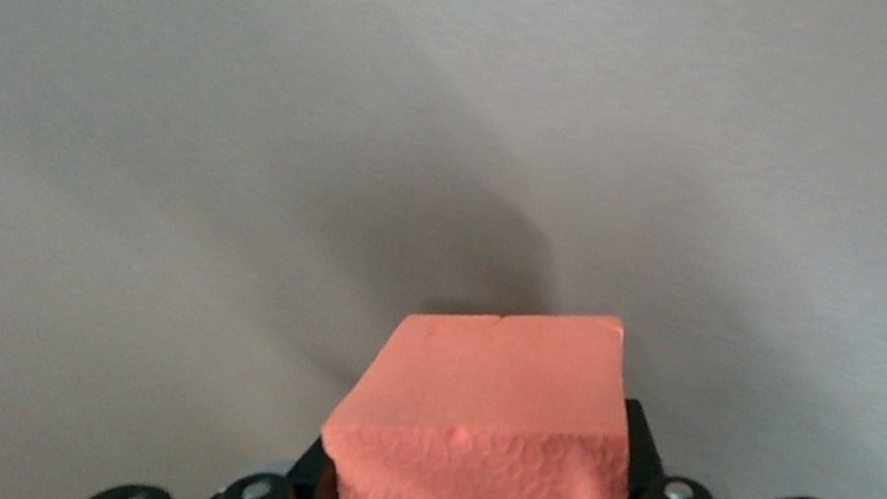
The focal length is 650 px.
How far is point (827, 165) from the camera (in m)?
0.201
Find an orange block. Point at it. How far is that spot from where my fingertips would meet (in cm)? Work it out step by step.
Where the fingertips would meet: at (493, 449), depth ≈ 16.4 cm
Orange block: at (479, 449), depth ≈ 12.0 cm
Forward = object depth − fingertip depth = 12.0 − 16.4 = -4.4 cm
Right of the fingertips ≈ 0.0 cm
Down from the fingertips ≈ -1.7 cm
Straight-line distance = √(forward² + right² + down²) = √((-4.4)² + 0.0² + (-1.7)²) = 4.7 cm
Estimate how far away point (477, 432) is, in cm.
12.0
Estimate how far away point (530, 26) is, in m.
0.197
